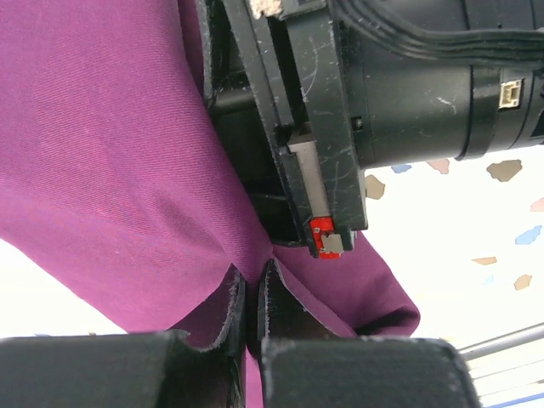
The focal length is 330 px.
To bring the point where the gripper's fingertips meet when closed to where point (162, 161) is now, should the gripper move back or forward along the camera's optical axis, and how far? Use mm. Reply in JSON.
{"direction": "back", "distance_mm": 29}

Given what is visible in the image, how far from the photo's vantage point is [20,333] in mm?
298

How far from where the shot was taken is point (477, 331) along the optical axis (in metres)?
0.267

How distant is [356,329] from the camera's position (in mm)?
214

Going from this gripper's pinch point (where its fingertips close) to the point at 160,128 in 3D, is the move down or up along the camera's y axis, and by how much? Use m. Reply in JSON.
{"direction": "up", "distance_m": 0.052}

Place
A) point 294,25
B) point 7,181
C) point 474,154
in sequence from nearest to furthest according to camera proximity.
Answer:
point 294,25, point 474,154, point 7,181

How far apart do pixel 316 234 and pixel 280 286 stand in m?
0.022

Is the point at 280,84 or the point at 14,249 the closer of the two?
the point at 280,84

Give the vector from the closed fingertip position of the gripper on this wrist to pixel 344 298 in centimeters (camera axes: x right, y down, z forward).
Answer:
(4.9, 3.2, 5.3)

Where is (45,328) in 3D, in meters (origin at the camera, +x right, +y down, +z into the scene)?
(-0.208, 0.109, 0.293)

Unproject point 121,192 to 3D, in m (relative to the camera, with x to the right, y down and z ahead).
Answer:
(-0.068, -0.006, 0.145)

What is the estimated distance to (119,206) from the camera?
14.8 centimetres

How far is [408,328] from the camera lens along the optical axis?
21.5 centimetres

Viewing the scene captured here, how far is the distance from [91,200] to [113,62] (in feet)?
0.210

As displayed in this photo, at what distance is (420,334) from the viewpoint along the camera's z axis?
0.271 m

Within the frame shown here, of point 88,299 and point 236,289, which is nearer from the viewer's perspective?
point 236,289

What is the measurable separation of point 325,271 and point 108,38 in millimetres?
151

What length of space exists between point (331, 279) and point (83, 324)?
229mm

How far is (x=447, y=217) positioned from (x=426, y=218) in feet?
0.044

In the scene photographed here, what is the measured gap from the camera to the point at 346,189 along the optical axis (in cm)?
10.0

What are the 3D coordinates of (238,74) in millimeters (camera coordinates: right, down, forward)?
(-13, -44, 109)

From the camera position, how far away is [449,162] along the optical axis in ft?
0.635

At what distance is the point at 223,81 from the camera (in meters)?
0.110

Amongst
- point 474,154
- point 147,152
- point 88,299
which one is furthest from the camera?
point 88,299

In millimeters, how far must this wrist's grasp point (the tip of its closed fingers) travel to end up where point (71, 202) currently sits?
92

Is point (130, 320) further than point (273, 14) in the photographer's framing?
Yes
